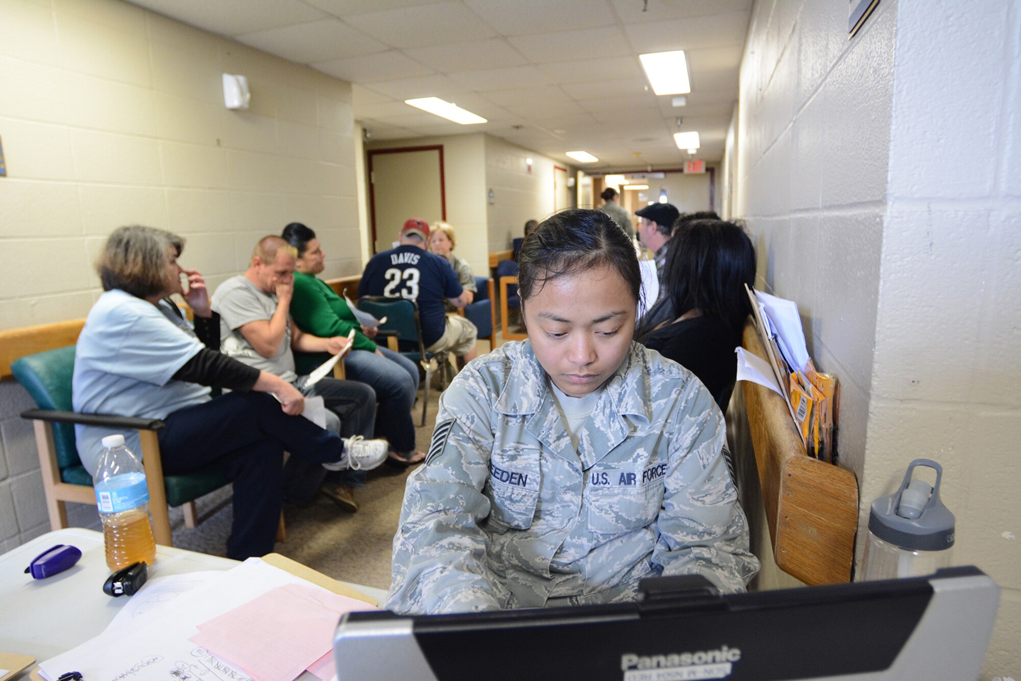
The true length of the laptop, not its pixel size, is 0.325 metres.
